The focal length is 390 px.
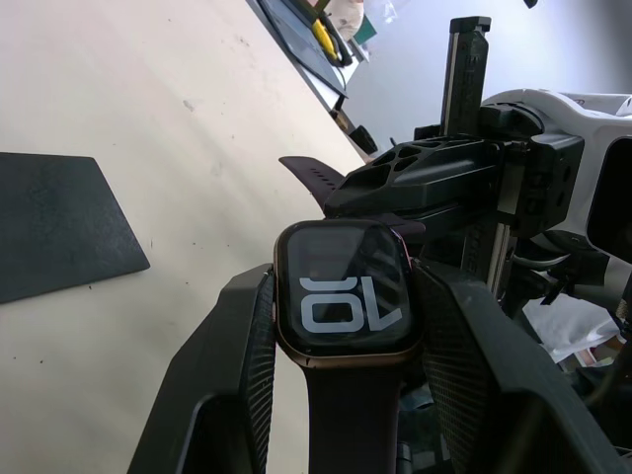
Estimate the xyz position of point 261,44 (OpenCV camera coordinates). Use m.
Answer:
(-0.071, -0.246, 0.493)

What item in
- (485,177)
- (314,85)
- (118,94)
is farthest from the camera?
(314,85)

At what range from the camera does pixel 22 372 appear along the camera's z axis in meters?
0.131

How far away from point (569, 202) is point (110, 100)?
0.805 feet

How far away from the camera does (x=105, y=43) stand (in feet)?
0.833

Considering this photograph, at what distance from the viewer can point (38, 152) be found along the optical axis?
176 mm

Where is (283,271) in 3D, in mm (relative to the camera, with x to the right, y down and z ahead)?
(-8, 8, 95)

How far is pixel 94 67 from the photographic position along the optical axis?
0.235m

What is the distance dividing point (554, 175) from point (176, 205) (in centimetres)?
19.4

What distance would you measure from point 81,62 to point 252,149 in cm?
14.6

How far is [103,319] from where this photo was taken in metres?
0.163

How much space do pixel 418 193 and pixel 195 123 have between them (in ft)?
0.762

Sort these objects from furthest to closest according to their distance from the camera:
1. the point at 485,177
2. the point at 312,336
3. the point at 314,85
the point at 314,85
the point at 485,177
the point at 312,336

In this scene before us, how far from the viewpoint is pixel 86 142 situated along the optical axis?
201 mm

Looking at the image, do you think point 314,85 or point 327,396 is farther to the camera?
point 314,85

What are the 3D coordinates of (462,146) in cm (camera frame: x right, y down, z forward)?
(4.5, -2.8, 12.0)

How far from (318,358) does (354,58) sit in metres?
1.004

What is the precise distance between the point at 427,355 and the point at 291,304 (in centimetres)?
3.3

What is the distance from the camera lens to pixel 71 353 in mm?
146

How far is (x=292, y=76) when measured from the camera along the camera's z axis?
531mm

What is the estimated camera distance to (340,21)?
3.033 ft

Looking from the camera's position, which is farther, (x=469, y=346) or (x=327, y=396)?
(x=327, y=396)

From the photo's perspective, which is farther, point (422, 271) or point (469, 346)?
point (422, 271)
